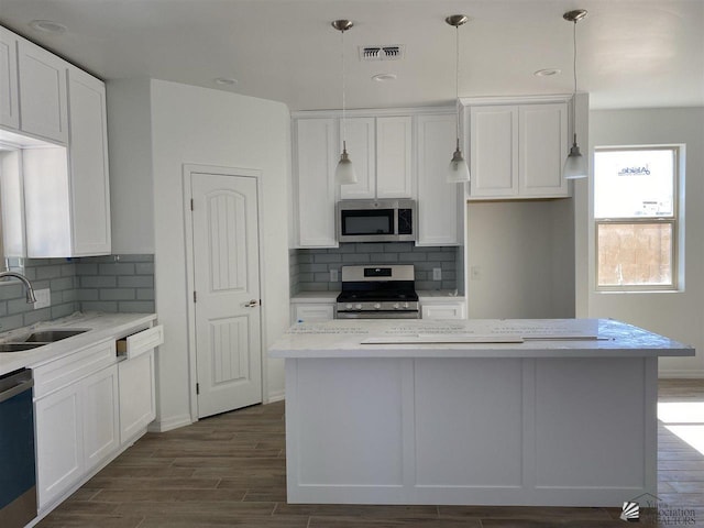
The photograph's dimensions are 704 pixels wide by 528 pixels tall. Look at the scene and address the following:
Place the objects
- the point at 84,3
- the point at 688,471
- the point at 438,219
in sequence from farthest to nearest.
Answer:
the point at 438,219 > the point at 688,471 > the point at 84,3

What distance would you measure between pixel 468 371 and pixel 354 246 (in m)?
2.79

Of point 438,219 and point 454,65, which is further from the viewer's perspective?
point 438,219

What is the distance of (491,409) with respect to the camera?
275cm

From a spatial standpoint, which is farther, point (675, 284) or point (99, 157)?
point (675, 284)

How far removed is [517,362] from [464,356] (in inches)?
13.4

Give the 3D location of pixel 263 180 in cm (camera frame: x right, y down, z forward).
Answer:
(-74, -69, 453)

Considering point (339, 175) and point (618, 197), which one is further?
point (618, 197)

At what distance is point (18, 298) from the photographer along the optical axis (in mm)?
3326

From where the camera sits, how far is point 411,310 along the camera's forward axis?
471 centimetres

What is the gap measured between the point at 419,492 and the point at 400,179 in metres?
2.90

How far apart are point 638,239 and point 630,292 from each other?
51 cm

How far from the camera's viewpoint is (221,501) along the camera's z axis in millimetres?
2908

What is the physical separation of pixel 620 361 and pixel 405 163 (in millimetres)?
2779

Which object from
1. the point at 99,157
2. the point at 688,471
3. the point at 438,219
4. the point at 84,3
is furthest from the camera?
the point at 438,219

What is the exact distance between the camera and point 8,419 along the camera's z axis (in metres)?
2.37

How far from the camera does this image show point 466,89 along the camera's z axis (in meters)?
4.32

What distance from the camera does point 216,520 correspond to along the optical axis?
271 cm

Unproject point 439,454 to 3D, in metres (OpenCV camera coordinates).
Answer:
(0.45, 0.98, 2.78)

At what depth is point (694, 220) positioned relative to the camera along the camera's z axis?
5.06 m

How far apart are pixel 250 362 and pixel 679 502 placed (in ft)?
10.1

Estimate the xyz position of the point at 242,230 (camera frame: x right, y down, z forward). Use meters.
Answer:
(-0.89, -0.27, 4.41)

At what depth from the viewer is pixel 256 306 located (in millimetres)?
4504
